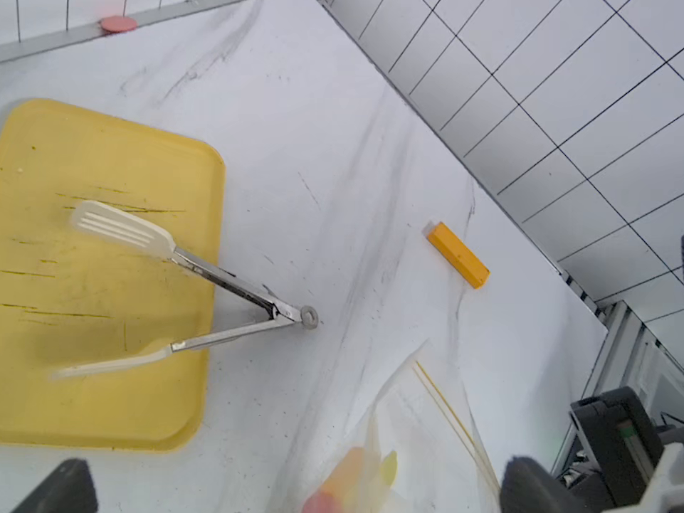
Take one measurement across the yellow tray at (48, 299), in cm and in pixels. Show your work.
Actual size ≈ 30.4 cm
Edge pixels: (46, 444), (76, 107)
Size in pixels = √((76 − 46)² + (444 − 107)²) = 338 px
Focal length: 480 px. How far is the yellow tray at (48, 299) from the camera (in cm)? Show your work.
Depth = focal length × actual size / size in pixels = 480 × 30.4 / 338 = 43.2 cm
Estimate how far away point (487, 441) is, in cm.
51.8
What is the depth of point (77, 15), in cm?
56.8
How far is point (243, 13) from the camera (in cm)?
70.8
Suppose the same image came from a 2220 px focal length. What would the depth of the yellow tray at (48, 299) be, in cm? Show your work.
Depth = focal length × actual size / size in pixels = 2220 × 30.4 / 338 = 199.7 cm
